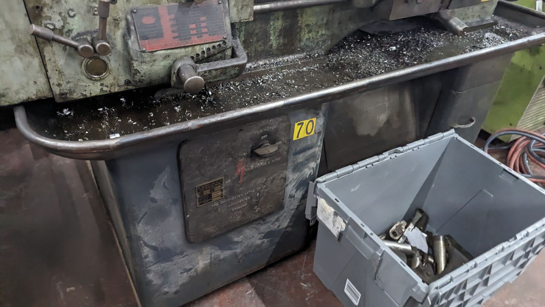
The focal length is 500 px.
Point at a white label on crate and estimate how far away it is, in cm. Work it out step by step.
Location: (329, 217)
Endpoints: (318, 197), (340, 232)
Size in the image = sqrt((340 - 318)^2 + (232 - 197)^2) = 41 px
Actual size ≈ 11.6 cm
Depth = focal length * actual size / size in the image = 500 * 11.6 / 41 = 141.5 cm
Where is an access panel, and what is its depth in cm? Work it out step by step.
Location: (234, 176)
Endpoints: (186, 230), (288, 119)
Size in the image = sqrt((288 - 186)^2 + (230 - 119)^2) = 151 px
Actual size ≈ 40.7 cm
Depth = focal length * actual size / size in the image = 500 * 40.7 / 151 = 134.8 cm
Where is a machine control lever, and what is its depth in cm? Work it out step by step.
Location: (74, 44)
Endpoints: (30, 27), (94, 52)
Size in the image = sqrt((94 - 30)^2 + (52 - 27)^2) = 69 px
Actual size ≈ 14.0 cm
Depth = focal length * actual size / size in the image = 500 * 14.0 / 69 = 101.4 cm
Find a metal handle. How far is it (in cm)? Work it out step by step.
Location: (207, 70)
Endpoints: (170, 81), (247, 57)
Size in the image = sqrt((247 - 170)^2 + (81 - 57)^2) = 81 px
Actual size ≈ 18.5 cm
Depth = focal length * actual size / size in the image = 500 * 18.5 / 81 = 114.2 cm
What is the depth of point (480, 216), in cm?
163.2
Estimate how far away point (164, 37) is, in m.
1.10
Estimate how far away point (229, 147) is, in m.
1.28
